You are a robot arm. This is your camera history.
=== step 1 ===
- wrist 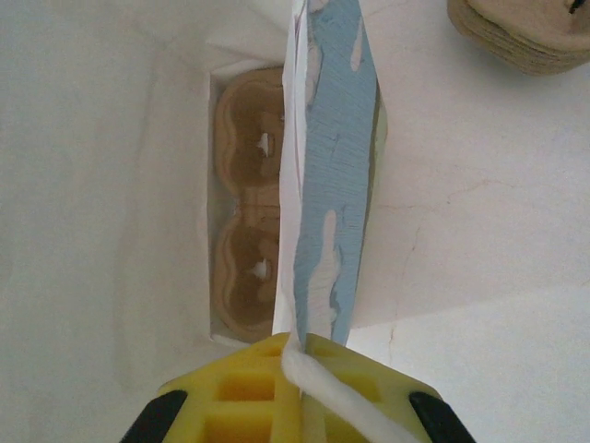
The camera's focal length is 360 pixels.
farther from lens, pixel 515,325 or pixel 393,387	pixel 515,325
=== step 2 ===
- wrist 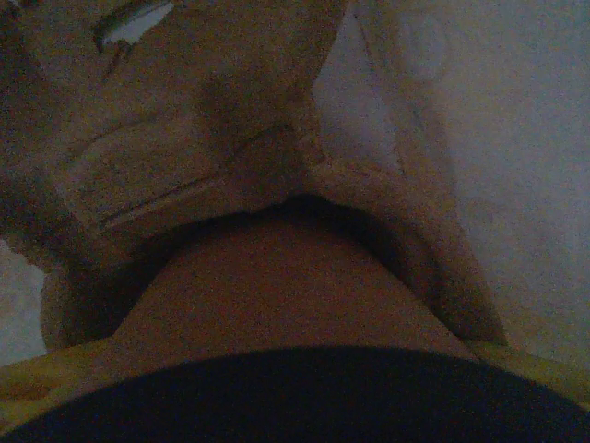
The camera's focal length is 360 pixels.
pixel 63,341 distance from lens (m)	0.090
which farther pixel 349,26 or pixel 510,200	pixel 510,200
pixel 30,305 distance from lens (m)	0.134
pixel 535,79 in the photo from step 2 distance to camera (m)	0.095
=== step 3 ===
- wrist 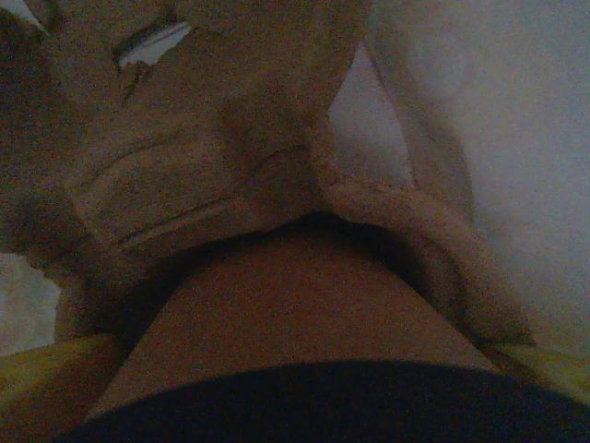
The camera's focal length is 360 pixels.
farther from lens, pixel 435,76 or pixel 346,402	pixel 435,76
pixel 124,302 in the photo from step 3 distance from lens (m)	0.094
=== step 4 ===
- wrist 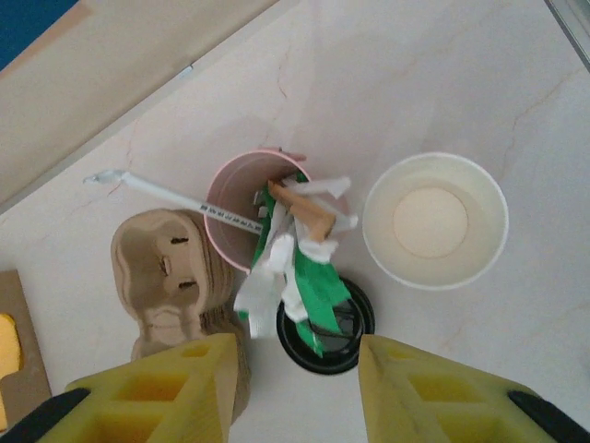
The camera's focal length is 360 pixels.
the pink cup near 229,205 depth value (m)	0.317
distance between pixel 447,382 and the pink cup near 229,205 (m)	0.265
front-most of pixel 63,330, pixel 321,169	pixel 321,169
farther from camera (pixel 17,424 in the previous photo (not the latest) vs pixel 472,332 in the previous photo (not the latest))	pixel 472,332 in the previous photo (not the latest)
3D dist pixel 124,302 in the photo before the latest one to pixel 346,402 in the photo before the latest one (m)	0.072
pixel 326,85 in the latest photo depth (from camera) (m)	0.377
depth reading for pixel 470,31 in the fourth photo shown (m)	0.332
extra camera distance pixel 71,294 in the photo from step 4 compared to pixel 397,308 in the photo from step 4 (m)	0.145
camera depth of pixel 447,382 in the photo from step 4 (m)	0.071
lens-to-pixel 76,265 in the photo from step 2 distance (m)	0.086
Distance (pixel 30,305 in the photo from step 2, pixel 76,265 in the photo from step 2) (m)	0.070
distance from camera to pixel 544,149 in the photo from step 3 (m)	0.101
